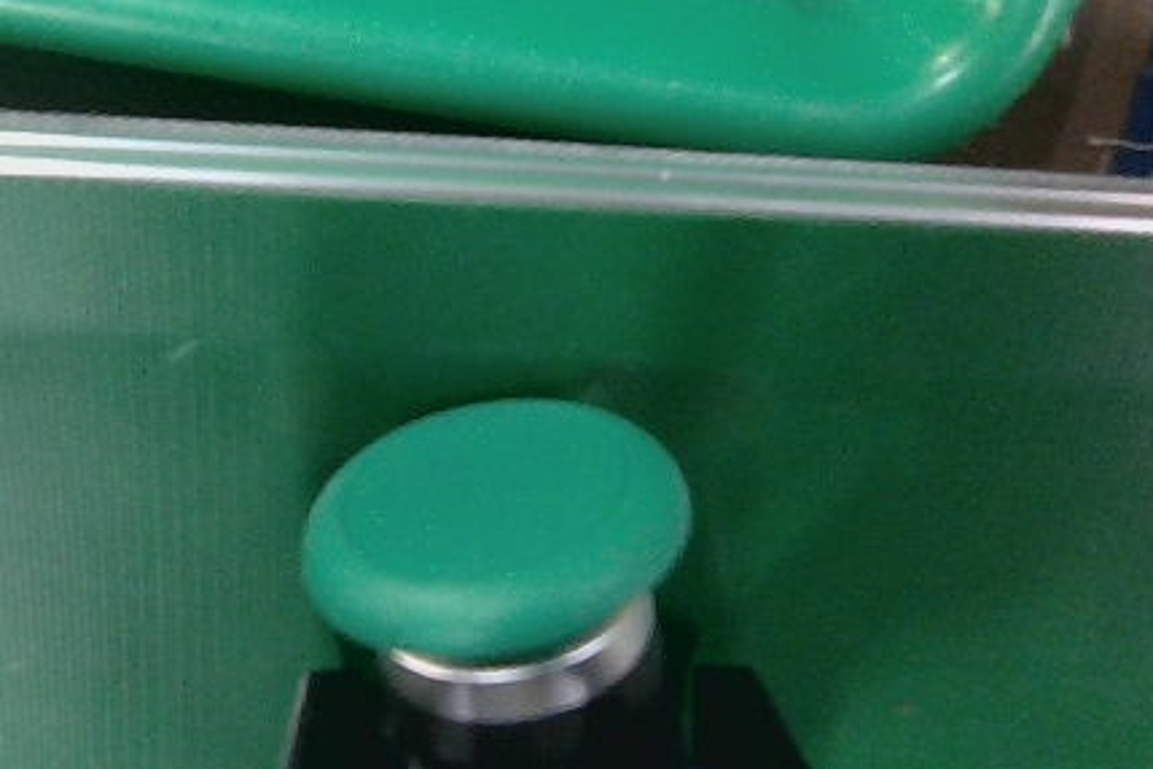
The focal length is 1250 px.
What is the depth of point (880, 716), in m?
0.152
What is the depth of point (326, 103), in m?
0.177
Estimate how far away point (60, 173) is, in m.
0.133
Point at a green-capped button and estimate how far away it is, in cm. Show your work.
Location: (479, 536)
Edge pixels: (307, 532), (686, 532)
Size in the image = 686 - 307 = 379 px
Physical size ≈ 3.8 cm
Distance = focal length × physical size / size in the image = 1250 × 3.8 / 379 = 12.5 cm
